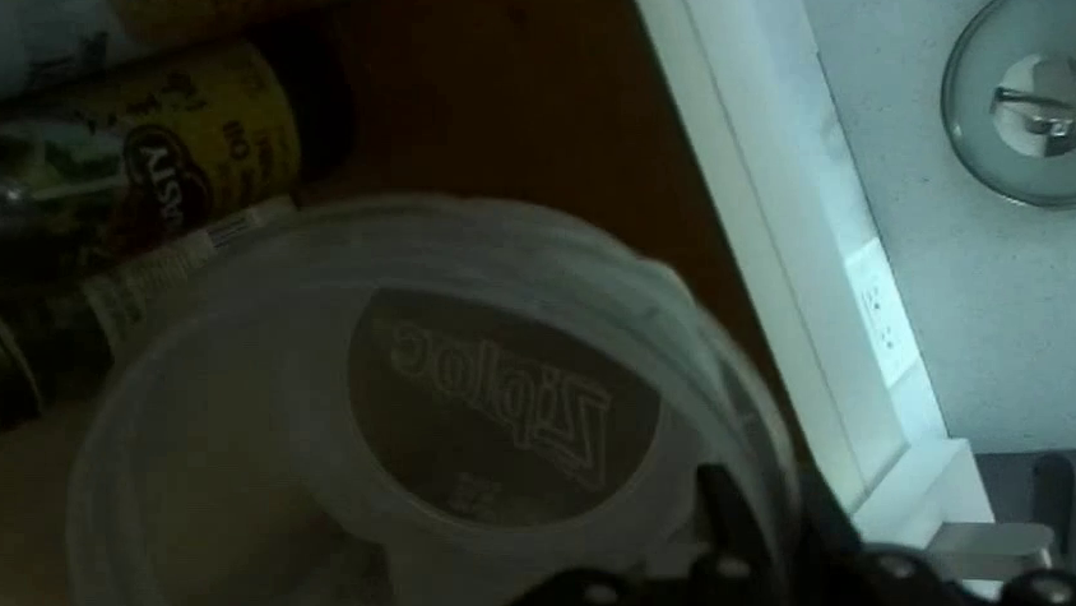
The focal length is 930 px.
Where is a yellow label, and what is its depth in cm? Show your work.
Position in the image: (158, 144)
Opposite edges: (33, 196), (287, 101)
Size in the image = √((287 − 33)² + (196 − 101)²) = 271 px
Physical size ≈ 8.7 cm
Depth = focal length × physical size ÷ size in the image = 930 × 8.7 ÷ 271 = 29.9 cm
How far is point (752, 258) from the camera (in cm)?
27.4
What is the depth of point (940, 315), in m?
0.843
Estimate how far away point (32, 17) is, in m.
0.226
